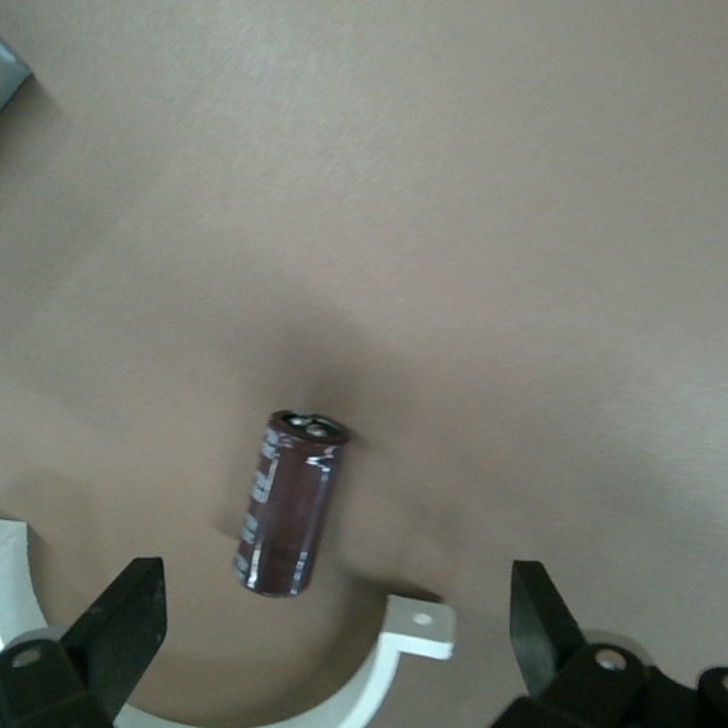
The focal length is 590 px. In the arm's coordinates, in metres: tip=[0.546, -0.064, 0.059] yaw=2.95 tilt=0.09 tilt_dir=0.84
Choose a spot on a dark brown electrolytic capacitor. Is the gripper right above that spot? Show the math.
Dark brown electrolytic capacitor: pixel (290, 501)
Going straight down, the gripper lands at: (355, 502)
Gap right in the image ~ -0.021 m
Gap up in the image ~ 0.011 m
Image right, in the arm's axes = (cos(yaw), sin(yaw)) = (cos(2.95), sin(2.95)) = (-0.982, 0.190)
Image up, in the arm's axes = (-sin(yaw), cos(yaw)) = (-0.190, -0.982)
Move = gap right * image right + gap up * image up = -0.021 * (-0.982, 0.190) + 0.011 * (-0.190, -0.982) = (0.019, -0.015) m
Target = tip + move = (0.546, -0.064) + (0.019, -0.015) = (0.565, -0.079) m
Length of the move = sqrt(0.019**2 + (-0.015)**2) = 0.024 m
Lined up (within 0.02 m)? 0.024 >= 0.02, so no
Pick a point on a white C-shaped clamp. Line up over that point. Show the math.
White C-shaped clamp: pixel (410, 637)
Going straight down, the gripper lands at: (355, 502)
Gap right in the image ~ 0.020 m
Gap up in the image ~ -0.041 m
Image right, in the arm's axes = (cos(yaw), sin(yaw)) = (cos(2.95), sin(2.95)) = (-0.982, 0.190)
Image up, in the arm's axes = (-sin(yaw), cos(yaw)) = (-0.190, -0.982)
Move = gap right * image right + gap up * image up = 0.020 * (-0.982, 0.190) + (-0.041) * (-0.190, -0.982) = (-0.012, 0.044) m
Target = tip + move = (0.546, -0.064) + (-0.012, 0.044) = (0.534, -0.020) m
Length of the move = sqrt((-0.012)**2 + 0.044**2) = 0.046 m
Lined up to begin with (within 0.02 m)? 0.046 >= 0.02, so no
